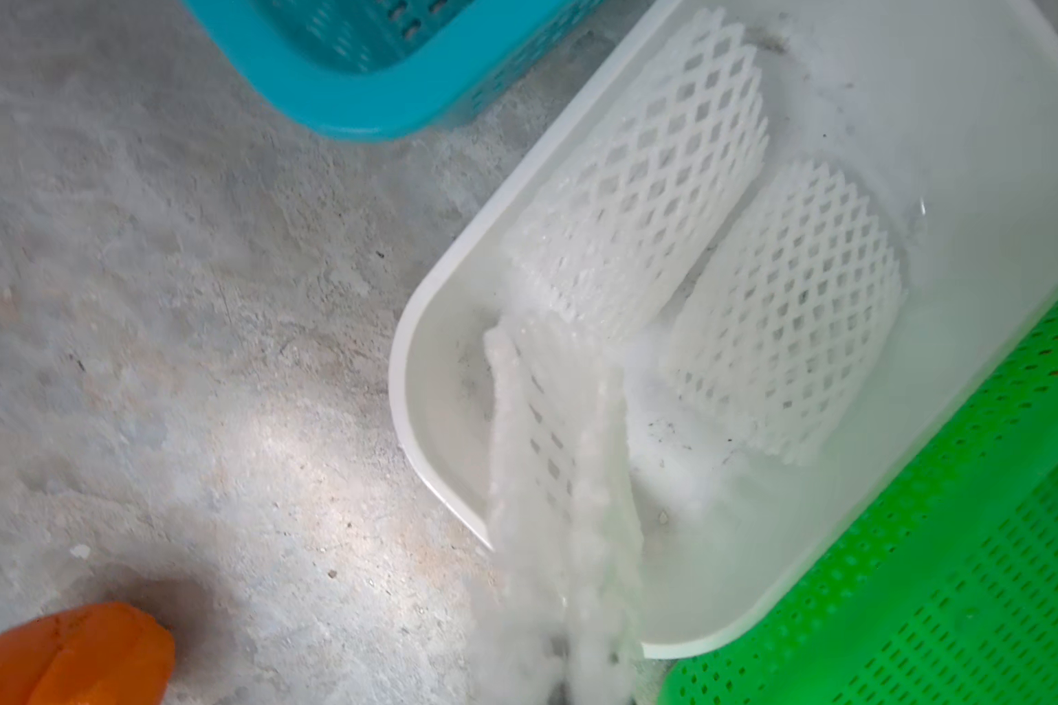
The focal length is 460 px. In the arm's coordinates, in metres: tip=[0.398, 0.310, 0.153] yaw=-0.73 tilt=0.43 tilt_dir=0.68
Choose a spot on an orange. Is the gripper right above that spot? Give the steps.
Orange: pixel (47, 703)
Going straight down, the gripper lands at: (544, 484)
Gap right in the image ~ -0.195 m
Gap up in the image ~ -0.069 m
Image right, in the arm's axes = (cos(yaw), sin(yaw)) = (cos(-0.73), sin(-0.73)) = (0.745, -0.667)
Image up, in the arm's axes = (-sin(yaw), cos(yaw)) = (0.667, 0.745)
Move = gap right * image right + gap up * image up = -0.195 * (0.745, -0.667) + (-0.069) * (0.667, 0.745) = (-0.191, 0.079) m
Goal = tip + move = (0.398, 0.310) + (-0.191, 0.079) = (0.207, 0.389) m
Distance to move = sqrt((-0.191)**2 + 0.079**2) = 0.207 m
Lined up (within 0.02 m)? 0.207 >= 0.02, so no
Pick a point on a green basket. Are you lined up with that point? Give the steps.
Green basket: pixel (1014, 623)
Going straight down, the gripper lands at: (544, 484)
Gap right in the image ~ 0.245 m
Gap up in the image ~ -0.070 m
Image right, in the arm's axes = (cos(yaw), sin(yaw)) = (cos(-0.73), sin(-0.73)) = (0.745, -0.667)
Image up, in the arm's axes = (-sin(yaw), cos(yaw)) = (0.667, 0.745)
Move = gap right * image right + gap up * image up = 0.245 * (0.745, -0.667) + (-0.070) * (0.667, 0.745) = (0.136, -0.216) m
Goal = tip + move = (0.398, 0.310) + (0.136, -0.216) = (0.534, 0.094) m
Distance to move = sqrt(0.136**2 + (-0.216)**2) = 0.255 m
Lined up (within 0.02 m)? 0.255 >= 0.02, so no
